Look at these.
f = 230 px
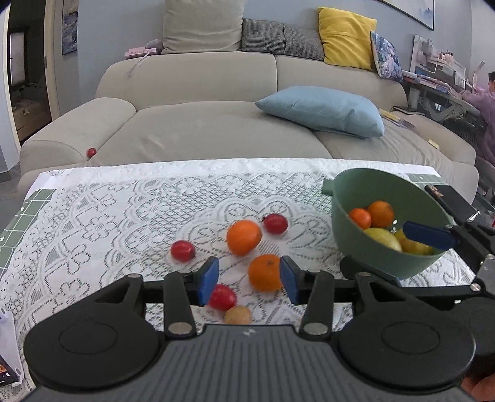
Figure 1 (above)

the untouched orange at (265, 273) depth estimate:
24 cm
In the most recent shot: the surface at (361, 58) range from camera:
110 cm
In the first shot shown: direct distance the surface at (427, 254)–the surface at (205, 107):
87 cm
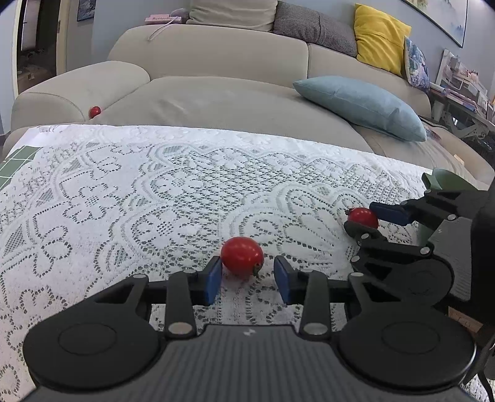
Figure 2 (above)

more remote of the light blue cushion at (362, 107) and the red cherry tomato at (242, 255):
The light blue cushion
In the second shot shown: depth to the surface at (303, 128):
48 cm
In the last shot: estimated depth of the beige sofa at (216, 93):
57 cm
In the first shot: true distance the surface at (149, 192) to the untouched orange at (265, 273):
28 cm
